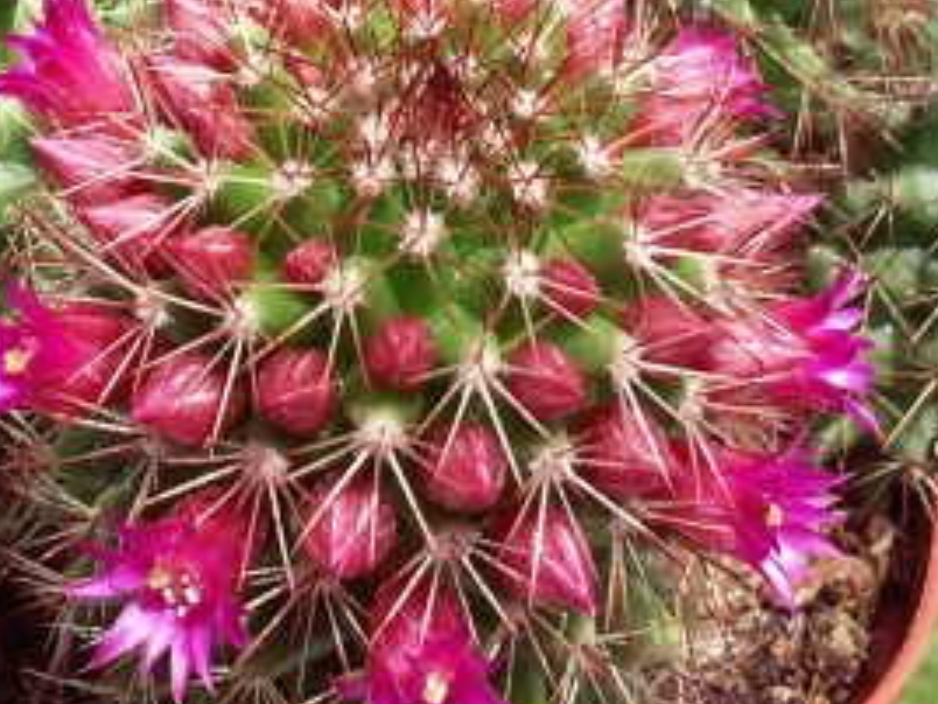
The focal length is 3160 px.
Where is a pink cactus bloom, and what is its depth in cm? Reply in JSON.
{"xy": [173, 590], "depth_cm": 20.8}
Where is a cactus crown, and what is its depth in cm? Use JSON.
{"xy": [400, 366], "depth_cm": 20.9}
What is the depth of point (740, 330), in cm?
21.7
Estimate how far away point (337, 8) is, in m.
0.224
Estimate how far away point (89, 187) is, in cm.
22.0
